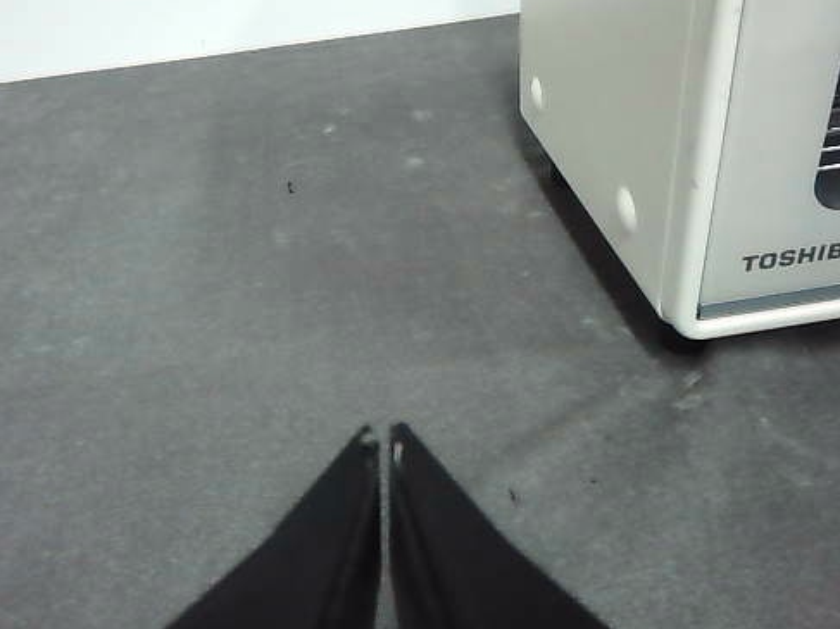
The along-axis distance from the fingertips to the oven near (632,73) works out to 16 cm.
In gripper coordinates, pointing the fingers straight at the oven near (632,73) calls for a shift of 9 cm right and 4 cm up.
